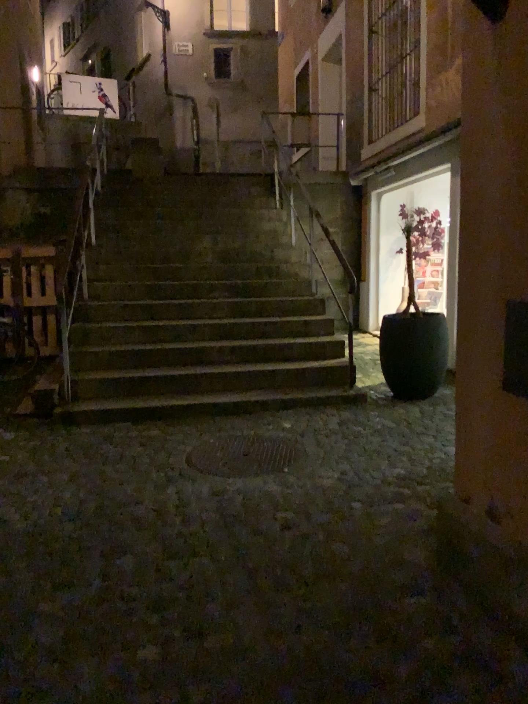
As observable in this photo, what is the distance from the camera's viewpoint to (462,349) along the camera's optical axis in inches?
81.3

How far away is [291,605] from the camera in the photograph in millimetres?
2076

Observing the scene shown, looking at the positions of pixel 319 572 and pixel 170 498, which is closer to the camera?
pixel 319 572

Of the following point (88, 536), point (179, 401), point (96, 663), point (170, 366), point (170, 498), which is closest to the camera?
point (96, 663)

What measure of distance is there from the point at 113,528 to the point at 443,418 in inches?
96.1

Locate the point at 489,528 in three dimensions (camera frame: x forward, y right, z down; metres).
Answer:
(1.96, 0.77, 0.62)

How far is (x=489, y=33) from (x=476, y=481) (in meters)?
1.48

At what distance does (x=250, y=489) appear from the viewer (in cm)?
305

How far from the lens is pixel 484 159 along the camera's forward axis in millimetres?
1901

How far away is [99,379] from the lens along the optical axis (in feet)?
15.3

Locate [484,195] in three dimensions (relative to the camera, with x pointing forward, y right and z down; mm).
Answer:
(1914, 730, -492)

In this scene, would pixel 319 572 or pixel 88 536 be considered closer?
pixel 319 572

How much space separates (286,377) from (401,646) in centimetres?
307

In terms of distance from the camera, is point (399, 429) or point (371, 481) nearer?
point (371, 481)

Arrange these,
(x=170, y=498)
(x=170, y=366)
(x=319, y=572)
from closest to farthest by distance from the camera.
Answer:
(x=319, y=572) → (x=170, y=498) → (x=170, y=366)

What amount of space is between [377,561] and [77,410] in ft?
8.98

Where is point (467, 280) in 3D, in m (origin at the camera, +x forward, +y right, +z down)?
(2.02, 0.71, -0.22)

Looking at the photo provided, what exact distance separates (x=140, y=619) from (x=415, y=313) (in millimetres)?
3356

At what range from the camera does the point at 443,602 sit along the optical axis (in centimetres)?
206

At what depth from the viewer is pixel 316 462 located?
3.42 metres

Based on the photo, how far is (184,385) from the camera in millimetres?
4703

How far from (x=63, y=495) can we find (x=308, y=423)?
1.79 meters

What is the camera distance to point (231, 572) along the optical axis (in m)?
2.29
